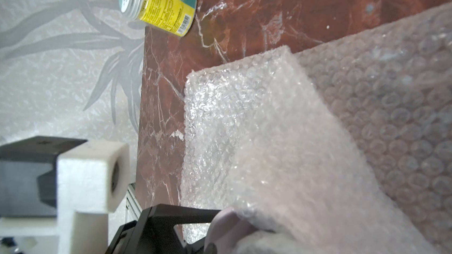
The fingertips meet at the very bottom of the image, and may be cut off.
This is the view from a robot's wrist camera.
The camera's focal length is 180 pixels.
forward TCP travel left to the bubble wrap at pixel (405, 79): 6 cm
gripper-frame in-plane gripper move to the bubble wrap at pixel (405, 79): right 11 cm and up 7 cm
